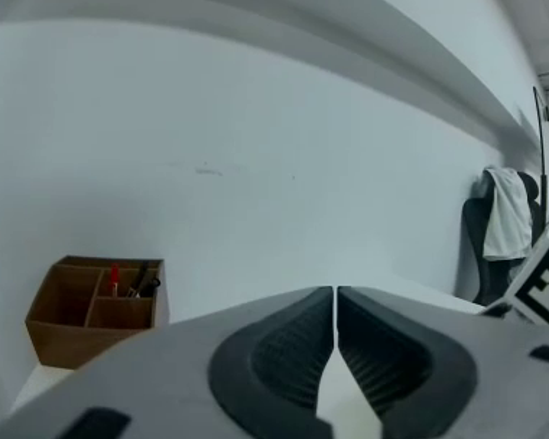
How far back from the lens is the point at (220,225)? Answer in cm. 44.7 cm
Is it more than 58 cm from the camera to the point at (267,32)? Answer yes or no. no
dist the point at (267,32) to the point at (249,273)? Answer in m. 0.540 m
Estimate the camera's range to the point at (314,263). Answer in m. 0.529 m
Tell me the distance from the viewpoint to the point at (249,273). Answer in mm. 483 mm
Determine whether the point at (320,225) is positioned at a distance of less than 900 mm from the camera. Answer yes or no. yes
